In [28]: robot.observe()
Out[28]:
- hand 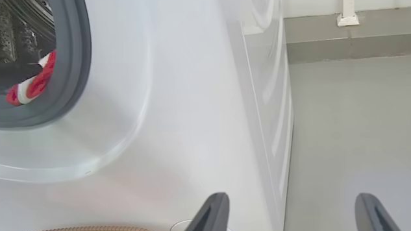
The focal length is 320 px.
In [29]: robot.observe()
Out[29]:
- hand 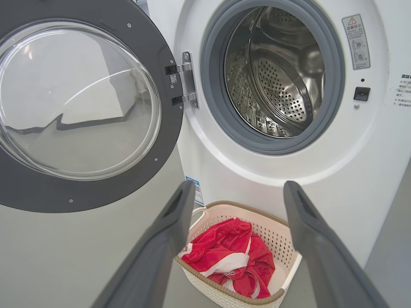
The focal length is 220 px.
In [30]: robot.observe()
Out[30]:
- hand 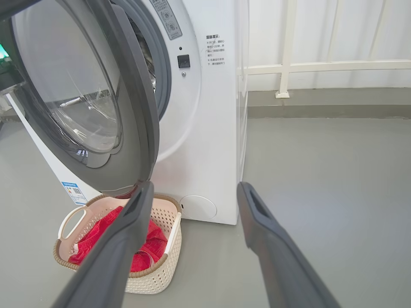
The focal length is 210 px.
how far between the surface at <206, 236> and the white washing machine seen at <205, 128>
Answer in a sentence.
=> The actual distance between the surface at <206, 236> and the white washing machine seen at <205, 128> is close to 32.3 centimetres.
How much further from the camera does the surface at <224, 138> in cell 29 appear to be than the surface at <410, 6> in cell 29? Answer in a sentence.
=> Taking the surface at <410, 6> in cell 29 as the reference, the surface at <224, 138> in cell 29 is farther away by 35.8 centimetres.
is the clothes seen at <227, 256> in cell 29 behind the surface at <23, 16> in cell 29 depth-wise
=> Yes.
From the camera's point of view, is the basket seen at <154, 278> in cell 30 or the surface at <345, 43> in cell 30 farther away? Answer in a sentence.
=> Between the surface at <345, 43> in cell 30 and the basket seen at <154, 278> in cell 30, the more distant from the lens is the surface at <345, 43> in cell 30.
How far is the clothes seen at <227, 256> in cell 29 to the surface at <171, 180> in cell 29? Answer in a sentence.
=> Measured point to point, the clothes seen at <227, 256> in cell 29 and the surface at <171, 180> in cell 29 are 55.2 centimetres apart.
